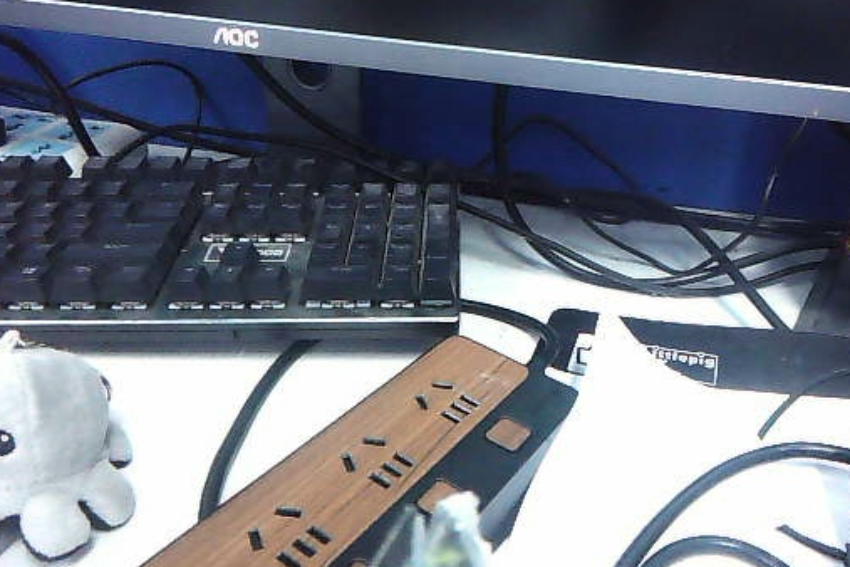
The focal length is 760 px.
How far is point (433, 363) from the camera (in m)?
0.332
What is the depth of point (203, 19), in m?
0.385
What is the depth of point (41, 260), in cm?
37.3
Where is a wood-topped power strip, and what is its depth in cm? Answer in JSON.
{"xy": [337, 490], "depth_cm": 26.4}
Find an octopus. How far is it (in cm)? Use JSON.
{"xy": [25, 462], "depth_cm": 26.3}
